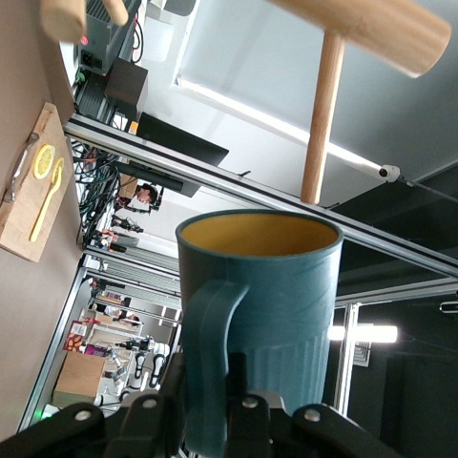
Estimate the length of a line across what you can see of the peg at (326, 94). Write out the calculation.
True span ≈ 7.8 cm
Edge pixels: (310, 203), (335, 35)
Apparent span = sqrt((335 - 310)^2 + (203 - 35)^2) = 170 px
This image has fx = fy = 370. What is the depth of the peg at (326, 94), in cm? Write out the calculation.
Depth = focal length * true span / apparent span = 370 * 7.8 / 170 = 17.0 cm
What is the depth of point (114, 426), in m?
0.111
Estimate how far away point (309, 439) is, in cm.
10.2
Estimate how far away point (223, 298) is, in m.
0.136
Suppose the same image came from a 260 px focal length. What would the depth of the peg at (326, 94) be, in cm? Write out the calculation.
Depth = focal length * true span / apparent span = 260 * 7.8 / 170 = 11.9 cm
